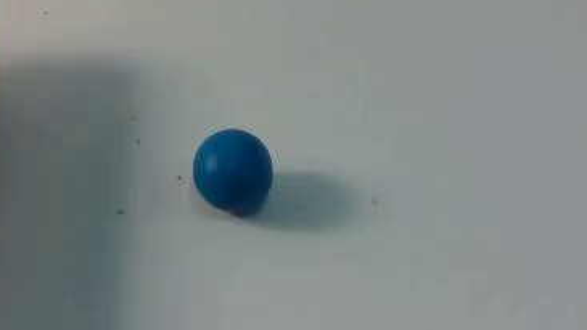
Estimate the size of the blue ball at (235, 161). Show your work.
Actual size ≈ 4.1 cm
Endpoints: (219, 208), (246, 132)
Size in the image = √((246 - 219)² + (208 - 132)²) = 81 px
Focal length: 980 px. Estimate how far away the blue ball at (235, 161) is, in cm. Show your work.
Depth = focal length · actual size / size in the image = 980 · 4.1 / 81 = 49.6 cm
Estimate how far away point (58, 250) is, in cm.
52.2
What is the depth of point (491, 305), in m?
0.472
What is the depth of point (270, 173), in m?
0.508
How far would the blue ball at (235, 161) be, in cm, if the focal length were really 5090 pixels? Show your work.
Depth = focal length · actual size / size in the image = 5090 · 4.1 / 81 = 257.6 cm
